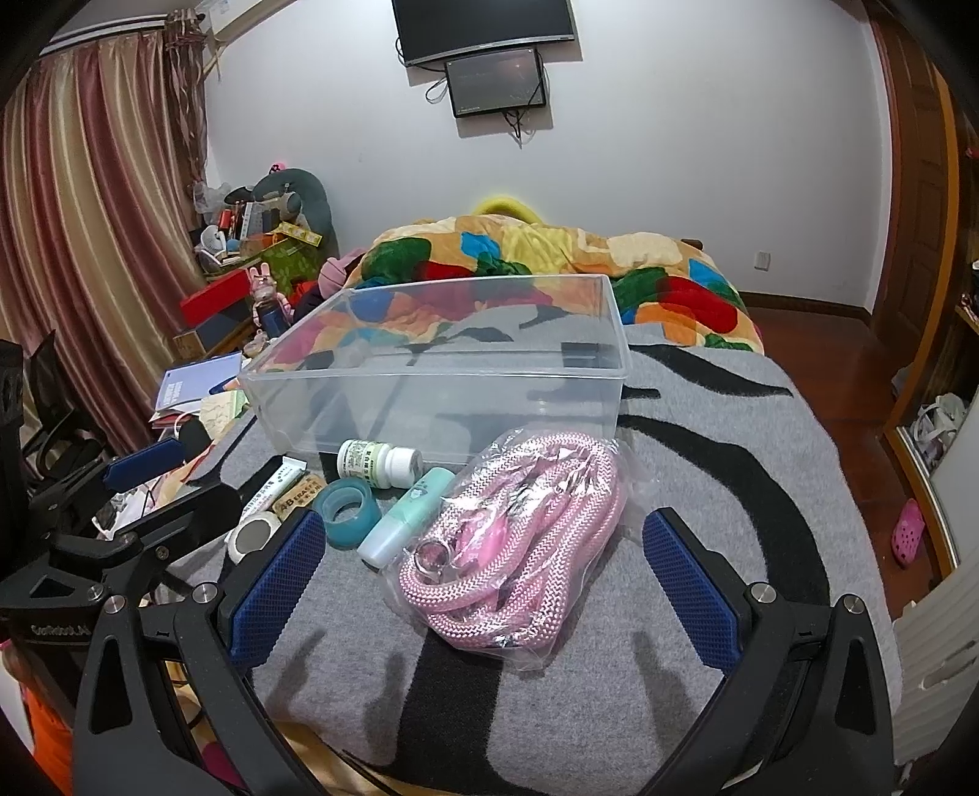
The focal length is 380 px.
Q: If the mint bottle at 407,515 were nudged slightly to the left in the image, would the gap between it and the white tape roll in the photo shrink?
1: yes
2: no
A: 1
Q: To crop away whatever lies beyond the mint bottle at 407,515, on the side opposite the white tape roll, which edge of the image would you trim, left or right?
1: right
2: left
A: 1
